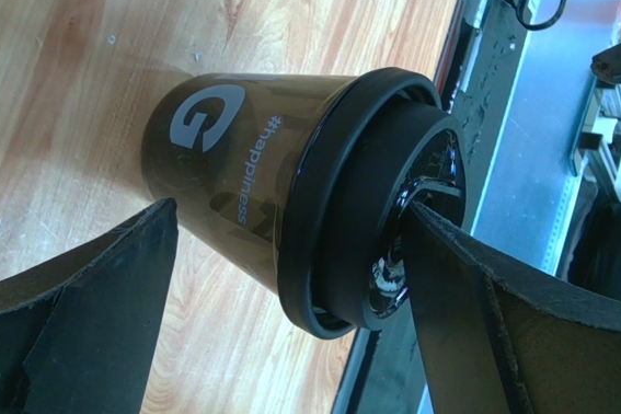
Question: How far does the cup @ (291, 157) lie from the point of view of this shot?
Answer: 12.8 cm

